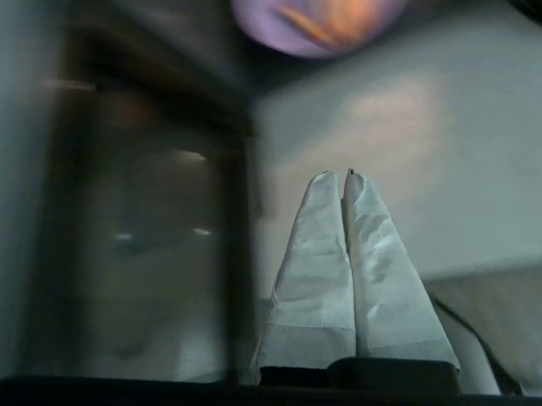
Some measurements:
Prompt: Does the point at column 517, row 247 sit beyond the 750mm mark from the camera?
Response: No.

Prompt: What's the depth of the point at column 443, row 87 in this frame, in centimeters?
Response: Approximately 35.5cm.

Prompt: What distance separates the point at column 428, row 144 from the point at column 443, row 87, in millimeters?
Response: Approximately 60mm.

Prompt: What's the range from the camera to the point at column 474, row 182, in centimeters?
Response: Approximately 32.9cm.

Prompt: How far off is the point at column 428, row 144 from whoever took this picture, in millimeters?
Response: Approximately 357mm.

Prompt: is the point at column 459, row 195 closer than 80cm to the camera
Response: Yes.

